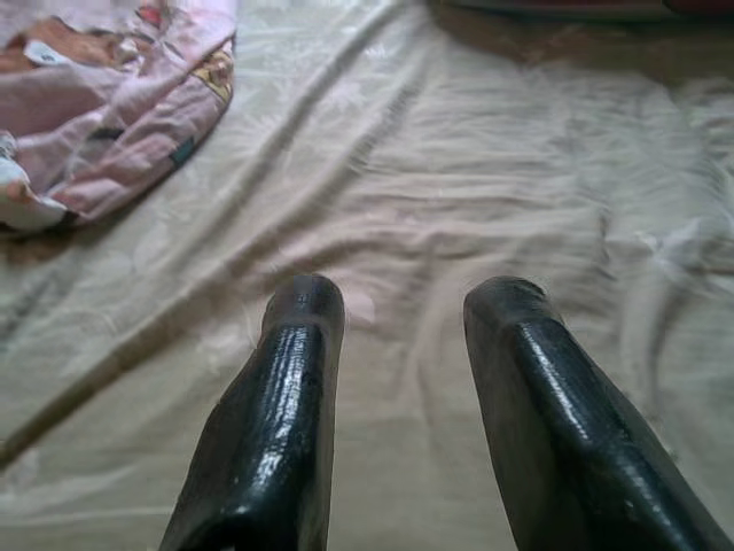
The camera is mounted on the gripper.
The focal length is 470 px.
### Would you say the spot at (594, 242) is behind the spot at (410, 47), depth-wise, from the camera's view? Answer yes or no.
No.

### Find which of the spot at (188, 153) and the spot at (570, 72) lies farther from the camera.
The spot at (570, 72).

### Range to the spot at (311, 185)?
Approximately 423 mm.

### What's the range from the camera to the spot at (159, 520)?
Approximately 255 mm.

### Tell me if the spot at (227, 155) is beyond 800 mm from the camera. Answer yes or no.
No.

